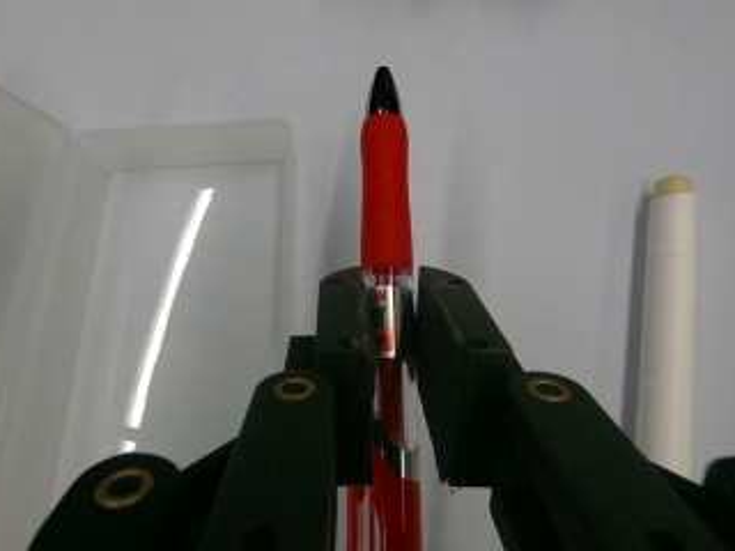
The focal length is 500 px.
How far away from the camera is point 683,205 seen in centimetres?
15.0

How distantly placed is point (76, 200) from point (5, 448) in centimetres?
8.0

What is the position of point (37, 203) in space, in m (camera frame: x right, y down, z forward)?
(-0.102, -0.022, 0.149)

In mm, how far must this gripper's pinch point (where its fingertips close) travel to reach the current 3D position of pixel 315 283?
48

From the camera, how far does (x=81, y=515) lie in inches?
1.97

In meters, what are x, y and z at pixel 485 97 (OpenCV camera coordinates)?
(0.042, -0.064, 0.180)

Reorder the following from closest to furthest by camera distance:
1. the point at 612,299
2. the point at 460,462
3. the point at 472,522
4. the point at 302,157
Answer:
the point at 460,462
the point at 472,522
the point at 612,299
the point at 302,157

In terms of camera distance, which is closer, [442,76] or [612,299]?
[612,299]

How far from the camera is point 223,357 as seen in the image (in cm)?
14.8

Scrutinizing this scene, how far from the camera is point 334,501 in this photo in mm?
56

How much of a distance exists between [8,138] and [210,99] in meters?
0.069

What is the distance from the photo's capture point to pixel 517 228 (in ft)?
0.527

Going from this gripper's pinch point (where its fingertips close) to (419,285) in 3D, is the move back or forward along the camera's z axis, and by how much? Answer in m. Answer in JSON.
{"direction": "back", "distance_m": 0.020}

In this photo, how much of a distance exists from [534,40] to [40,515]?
0.738 ft

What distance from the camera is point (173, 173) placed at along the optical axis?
172mm

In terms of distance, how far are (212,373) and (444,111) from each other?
11.9 cm

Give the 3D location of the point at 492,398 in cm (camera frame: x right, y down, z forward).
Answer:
(1.8, 1.8, 7.3)

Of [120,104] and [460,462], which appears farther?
[120,104]

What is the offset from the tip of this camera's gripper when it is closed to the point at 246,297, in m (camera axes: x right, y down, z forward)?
(-0.043, 0.000, 0.042)

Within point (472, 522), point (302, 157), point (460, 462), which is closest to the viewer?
point (460, 462)

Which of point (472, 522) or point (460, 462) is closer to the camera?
point (460, 462)

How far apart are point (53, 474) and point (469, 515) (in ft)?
0.380

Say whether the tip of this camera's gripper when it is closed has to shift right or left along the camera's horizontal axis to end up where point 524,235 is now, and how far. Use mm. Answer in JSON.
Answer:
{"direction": "right", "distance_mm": 44}

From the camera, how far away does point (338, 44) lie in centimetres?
19.2

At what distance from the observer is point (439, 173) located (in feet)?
0.555

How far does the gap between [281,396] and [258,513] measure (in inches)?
0.80

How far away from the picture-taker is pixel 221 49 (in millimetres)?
194
